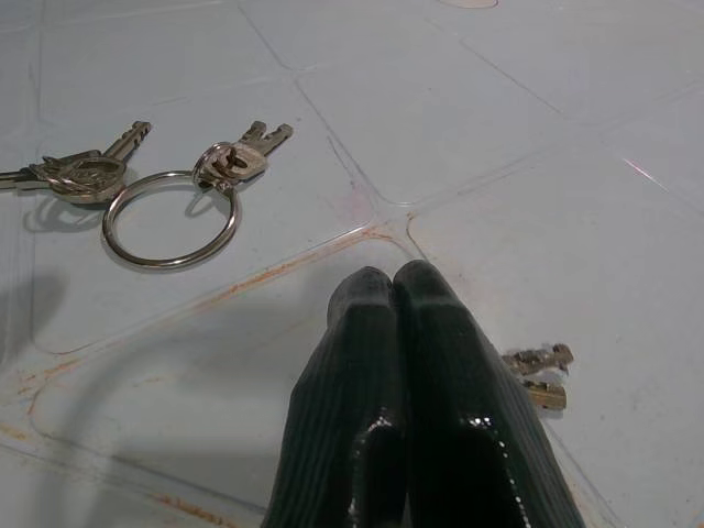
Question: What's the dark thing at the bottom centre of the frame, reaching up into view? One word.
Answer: Gripper

Question: Verify: the point near (550, 164) has smaller depth from the camera than the spot at (196, 370). Answer in JSON.
Answer: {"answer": false}

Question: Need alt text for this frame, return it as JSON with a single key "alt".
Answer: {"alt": "Dark gripper fingers over a pale, orange-stained tiled surface with metal keys and a key ring"}

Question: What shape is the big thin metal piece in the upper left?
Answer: It's a round ring.

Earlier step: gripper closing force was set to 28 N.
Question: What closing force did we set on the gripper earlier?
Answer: The gripper closing force was set to 28 N.

